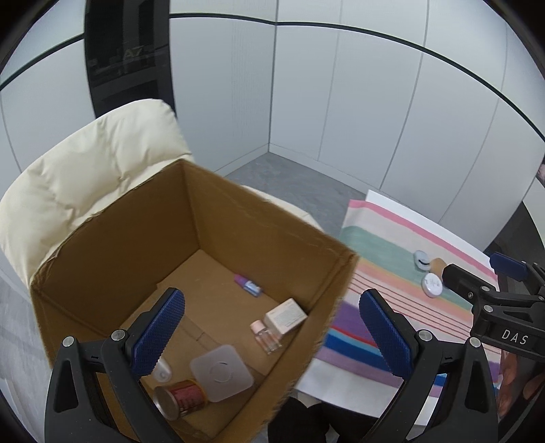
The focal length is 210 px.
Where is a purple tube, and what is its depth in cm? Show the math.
Position in the image: (248, 285)
Opposite edges: (234, 275), (260, 294)
Span in pixels = √((260 - 234)² + (294 - 275)²) = 32 px
Actual span ≈ 6.2 cm
Distance from the camera = focal length × actual span / span in pixels = 210 × 6.2 / 32 = 40.7 cm
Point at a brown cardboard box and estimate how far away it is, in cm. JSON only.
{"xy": [273, 239], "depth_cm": 26.8}
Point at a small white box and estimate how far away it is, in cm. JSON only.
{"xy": [285, 315], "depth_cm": 30.6}
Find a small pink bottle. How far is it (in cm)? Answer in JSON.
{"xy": [264, 336], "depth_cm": 31.3}
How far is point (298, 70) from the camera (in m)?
1.025
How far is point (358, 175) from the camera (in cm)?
125.8
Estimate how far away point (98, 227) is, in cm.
20.1
